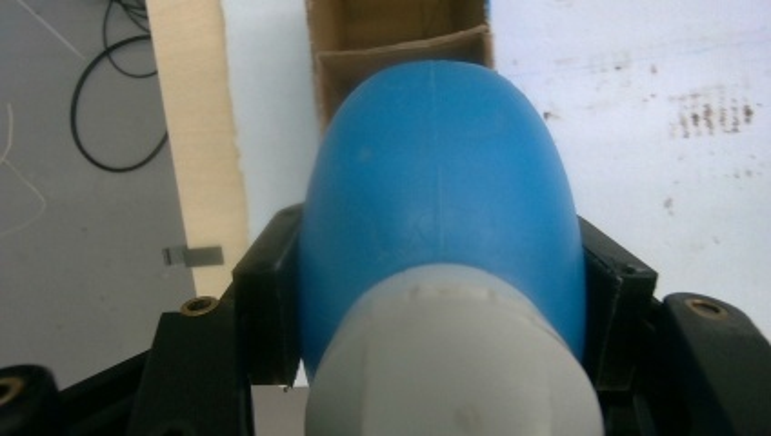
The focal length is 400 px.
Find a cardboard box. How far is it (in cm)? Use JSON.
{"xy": [370, 33], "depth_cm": 37.0}
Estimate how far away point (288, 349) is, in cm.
7.9
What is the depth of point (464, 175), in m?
0.07
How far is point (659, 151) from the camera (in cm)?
37.0
